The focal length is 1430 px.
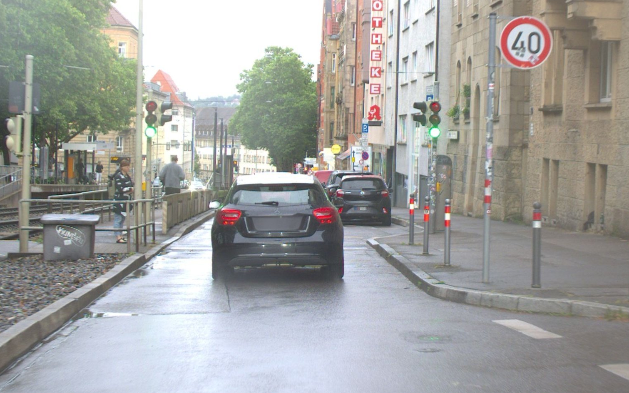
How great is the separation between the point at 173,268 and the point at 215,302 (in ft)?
18.7

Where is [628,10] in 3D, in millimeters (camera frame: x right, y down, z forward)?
(5778, -3403, 26258)

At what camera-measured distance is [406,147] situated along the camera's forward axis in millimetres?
76985

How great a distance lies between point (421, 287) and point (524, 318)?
4.33 meters

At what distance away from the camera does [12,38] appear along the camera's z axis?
69.4 m

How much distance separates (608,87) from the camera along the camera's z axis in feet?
94.8

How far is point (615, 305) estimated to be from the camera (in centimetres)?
1378

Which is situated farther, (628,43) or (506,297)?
(628,43)

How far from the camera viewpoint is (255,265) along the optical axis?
18182 mm

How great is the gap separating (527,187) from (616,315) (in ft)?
83.7

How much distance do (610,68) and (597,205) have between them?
2.75 metres

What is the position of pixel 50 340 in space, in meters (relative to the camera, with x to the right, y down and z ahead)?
(-2.25, 1.22, 12.13)

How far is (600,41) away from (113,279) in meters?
14.1

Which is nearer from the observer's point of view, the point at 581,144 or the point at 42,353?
the point at 42,353

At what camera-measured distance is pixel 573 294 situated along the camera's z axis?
15129 millimetres

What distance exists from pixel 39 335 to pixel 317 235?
277 inches

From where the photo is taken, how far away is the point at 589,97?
30.1 m

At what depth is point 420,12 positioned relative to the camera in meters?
69.5

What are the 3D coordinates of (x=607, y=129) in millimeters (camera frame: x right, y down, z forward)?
(5790, -1309, 28244)

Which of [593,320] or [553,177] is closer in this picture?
[593,320]

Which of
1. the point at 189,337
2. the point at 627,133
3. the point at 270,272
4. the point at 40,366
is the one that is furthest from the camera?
the point at 627,133

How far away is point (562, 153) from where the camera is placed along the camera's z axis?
32.6m

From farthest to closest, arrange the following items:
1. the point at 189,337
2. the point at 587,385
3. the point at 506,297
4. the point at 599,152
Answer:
the point at 599,152
the point at 506,297
the point at 189,337
the point at 587,385
